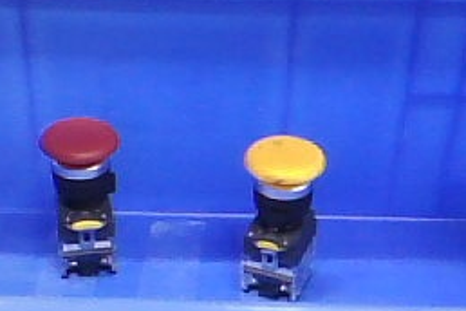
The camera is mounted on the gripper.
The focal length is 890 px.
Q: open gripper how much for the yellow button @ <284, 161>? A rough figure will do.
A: about 4 centimetres
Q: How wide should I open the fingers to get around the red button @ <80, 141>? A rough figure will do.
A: about 4 centimetres
